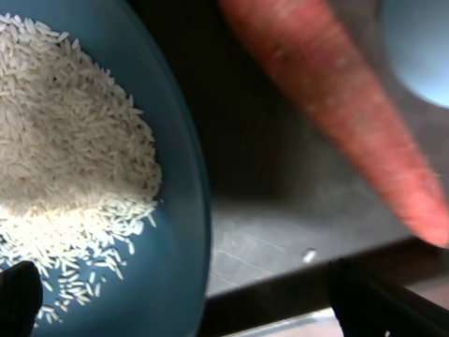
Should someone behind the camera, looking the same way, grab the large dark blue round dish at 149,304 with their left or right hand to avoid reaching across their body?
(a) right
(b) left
b

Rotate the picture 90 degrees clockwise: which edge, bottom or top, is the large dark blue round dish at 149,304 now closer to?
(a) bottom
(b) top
b

